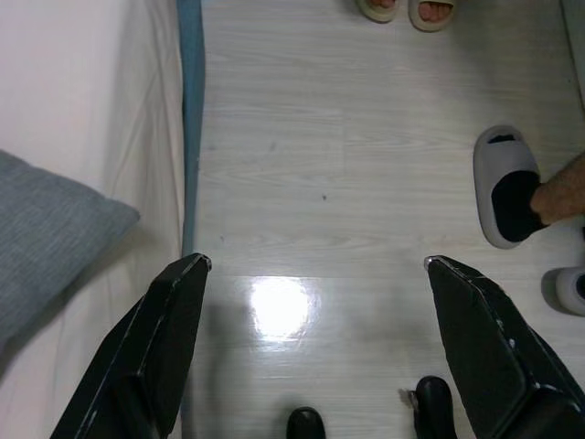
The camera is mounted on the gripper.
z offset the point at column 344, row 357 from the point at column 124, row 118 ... 36.0 cm
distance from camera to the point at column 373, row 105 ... 84.5 cm
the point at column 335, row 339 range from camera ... 70.5 cm
